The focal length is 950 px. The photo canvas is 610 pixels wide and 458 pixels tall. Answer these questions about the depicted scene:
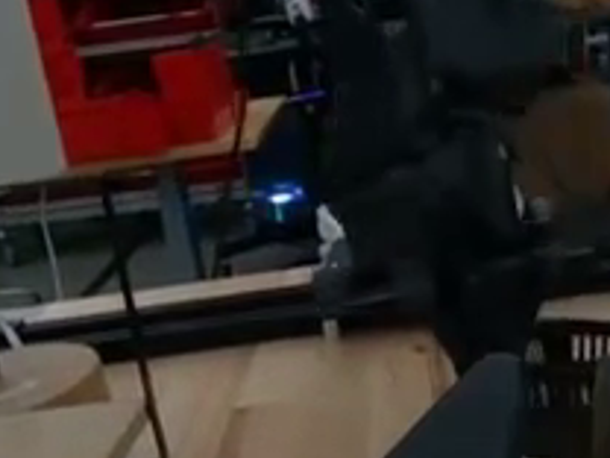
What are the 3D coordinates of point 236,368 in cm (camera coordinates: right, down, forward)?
(-4.8, 10.4, 72.7)

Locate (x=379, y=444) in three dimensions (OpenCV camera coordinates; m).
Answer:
(0.046, 0.130, 0.572)

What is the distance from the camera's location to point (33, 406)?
672 mm

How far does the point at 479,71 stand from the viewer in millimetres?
411

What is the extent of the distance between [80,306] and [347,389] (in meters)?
0.339

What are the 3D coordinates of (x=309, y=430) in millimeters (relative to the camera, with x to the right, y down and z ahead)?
(5, 127, 607)

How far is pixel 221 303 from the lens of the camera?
83.0cm

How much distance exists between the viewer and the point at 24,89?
0.665 metres

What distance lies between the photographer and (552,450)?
1.669ft

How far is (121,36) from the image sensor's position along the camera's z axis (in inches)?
143.69

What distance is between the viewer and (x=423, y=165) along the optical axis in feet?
1.419

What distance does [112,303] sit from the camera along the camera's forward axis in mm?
900

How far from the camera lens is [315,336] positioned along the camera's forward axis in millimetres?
766
